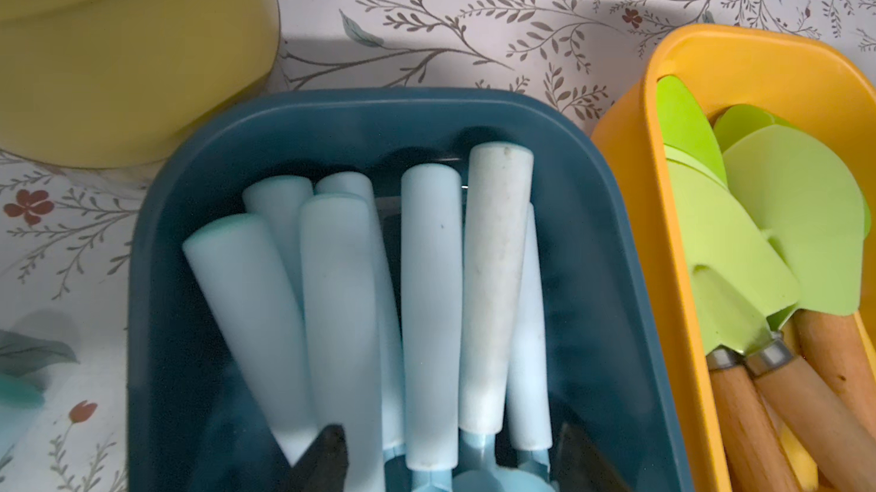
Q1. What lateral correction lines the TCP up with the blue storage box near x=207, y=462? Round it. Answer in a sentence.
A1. Lining my fingers up with the blue storage box near x=207, y=462 takes a sideways move of 8 cm left.

